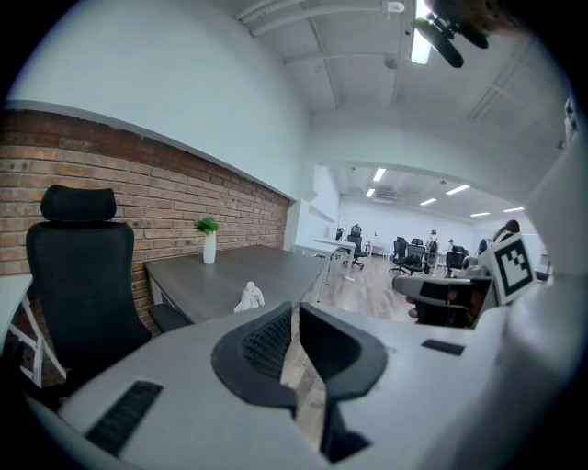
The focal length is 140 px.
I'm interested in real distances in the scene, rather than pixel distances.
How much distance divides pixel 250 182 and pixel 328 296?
2.033 m

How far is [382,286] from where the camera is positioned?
105.82 inches

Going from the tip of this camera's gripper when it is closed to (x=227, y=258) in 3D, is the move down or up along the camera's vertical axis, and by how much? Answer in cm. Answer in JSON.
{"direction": "down", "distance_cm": 12.0}

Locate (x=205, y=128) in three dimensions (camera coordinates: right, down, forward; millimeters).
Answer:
(-544, -659, 653)

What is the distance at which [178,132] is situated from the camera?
51.9 cm

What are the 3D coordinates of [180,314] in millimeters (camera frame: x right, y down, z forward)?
(-374, 266, 349)

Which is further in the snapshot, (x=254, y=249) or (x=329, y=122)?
(x=329, y=122)

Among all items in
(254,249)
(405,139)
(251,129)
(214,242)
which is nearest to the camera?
(214,242)

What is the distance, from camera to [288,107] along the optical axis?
55.33 inches

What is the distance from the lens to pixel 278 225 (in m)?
2.023

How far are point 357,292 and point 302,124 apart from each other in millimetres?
3081

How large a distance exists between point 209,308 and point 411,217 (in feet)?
24.159

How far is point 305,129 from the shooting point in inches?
78.28

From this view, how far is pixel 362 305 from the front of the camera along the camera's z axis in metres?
1.921

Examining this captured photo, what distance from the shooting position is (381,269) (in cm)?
413.1

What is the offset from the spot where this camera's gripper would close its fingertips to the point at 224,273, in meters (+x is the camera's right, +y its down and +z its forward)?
(-0.383, 0.158, 0.594)

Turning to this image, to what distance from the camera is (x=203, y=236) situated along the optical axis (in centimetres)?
95.4

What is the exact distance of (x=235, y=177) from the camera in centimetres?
114.3

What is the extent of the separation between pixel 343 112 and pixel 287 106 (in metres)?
1.206

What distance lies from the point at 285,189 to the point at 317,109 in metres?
1.810

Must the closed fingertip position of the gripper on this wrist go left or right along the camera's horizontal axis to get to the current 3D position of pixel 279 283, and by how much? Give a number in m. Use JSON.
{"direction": "left", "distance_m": 0.077}

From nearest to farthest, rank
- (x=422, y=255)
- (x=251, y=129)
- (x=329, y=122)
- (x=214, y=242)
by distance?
(x=214, y=242), (x=251, y=129), (x=329, y=122), (x=422, y=255)

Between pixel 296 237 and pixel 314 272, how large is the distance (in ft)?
4.238

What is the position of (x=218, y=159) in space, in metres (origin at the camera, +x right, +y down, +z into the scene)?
(-0.507, -0.514, 0.809)

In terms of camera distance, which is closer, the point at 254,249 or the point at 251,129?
the point at 251,129

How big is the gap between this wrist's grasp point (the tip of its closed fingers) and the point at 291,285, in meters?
0.624

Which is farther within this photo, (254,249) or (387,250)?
(387,250)
